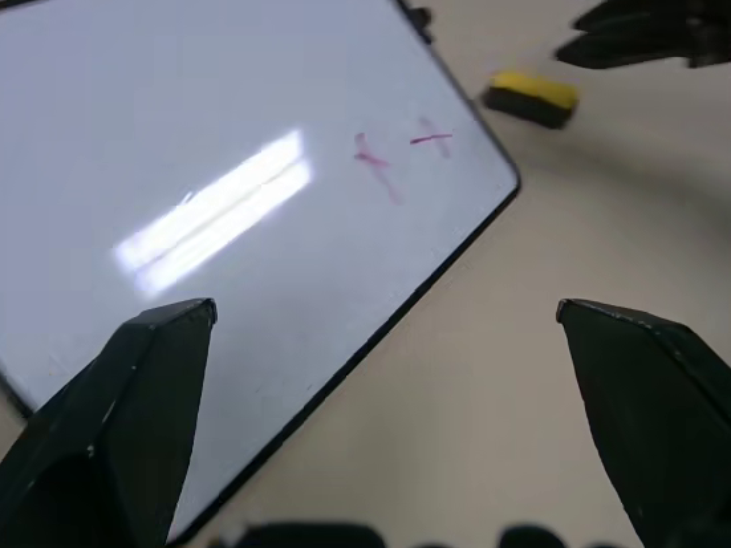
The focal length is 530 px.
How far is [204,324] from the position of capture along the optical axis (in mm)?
99

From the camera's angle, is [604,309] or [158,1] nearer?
[604,309]

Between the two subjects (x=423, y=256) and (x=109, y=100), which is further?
(x=423, y=256)

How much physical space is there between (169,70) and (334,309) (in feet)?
0.405

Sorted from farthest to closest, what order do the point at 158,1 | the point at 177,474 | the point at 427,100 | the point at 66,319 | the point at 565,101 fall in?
the point at 565,101
the point at 427,100
the point at 158,1
the point at 66,319
the point at 177,474

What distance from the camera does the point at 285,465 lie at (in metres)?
0.202

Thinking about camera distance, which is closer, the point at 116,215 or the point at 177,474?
the point at 177,474

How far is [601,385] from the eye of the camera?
9.0 cm

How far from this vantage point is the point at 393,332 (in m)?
0.250

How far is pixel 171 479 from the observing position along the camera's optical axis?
0.078 m

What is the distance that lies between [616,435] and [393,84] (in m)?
0.240

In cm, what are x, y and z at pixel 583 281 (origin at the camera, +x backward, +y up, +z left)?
(-29.0, -0.4, -11.9)

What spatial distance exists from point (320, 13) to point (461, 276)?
156 millimetres

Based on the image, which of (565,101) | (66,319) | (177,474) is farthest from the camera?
(565,101)

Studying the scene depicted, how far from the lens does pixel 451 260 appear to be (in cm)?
27.6

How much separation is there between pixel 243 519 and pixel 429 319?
0.404 feet

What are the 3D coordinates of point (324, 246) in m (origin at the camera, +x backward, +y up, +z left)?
(-0.235, 0.012, 0.018)

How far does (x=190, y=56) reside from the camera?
0.224m

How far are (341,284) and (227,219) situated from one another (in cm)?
5.7

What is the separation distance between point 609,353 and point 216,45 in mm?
215

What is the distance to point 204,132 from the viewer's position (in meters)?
0.218

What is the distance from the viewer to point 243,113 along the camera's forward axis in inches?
9.09

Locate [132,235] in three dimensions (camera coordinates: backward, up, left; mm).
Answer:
(-191, 14, 86)
